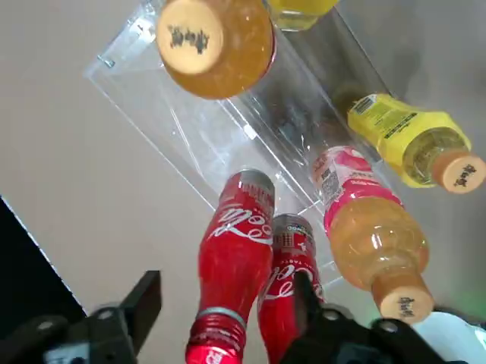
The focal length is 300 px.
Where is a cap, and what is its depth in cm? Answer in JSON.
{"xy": [190, 26], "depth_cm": 11.7}
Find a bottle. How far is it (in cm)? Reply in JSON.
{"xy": [422, 144], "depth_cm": 23.7}
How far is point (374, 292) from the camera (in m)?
0.177
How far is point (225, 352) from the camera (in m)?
0.135
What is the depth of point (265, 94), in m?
0.409
